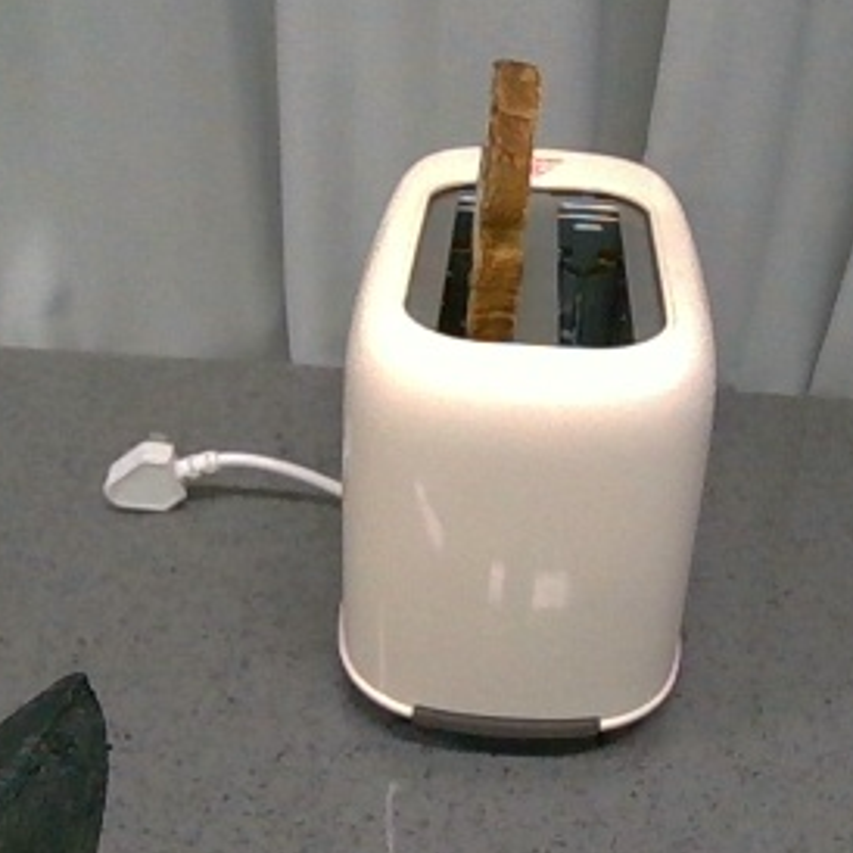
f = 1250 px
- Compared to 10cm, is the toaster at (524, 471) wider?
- yes
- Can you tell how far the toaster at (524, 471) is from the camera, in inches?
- 15.9in
